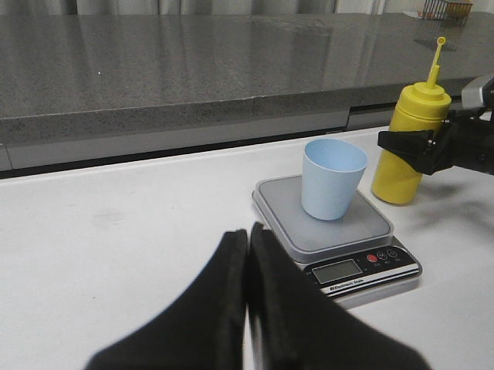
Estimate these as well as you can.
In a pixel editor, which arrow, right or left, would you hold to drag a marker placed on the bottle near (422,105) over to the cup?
left
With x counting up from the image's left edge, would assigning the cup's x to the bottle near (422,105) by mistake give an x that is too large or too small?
too small
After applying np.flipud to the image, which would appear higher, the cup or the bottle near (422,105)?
the cup
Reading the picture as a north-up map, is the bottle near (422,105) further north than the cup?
yes
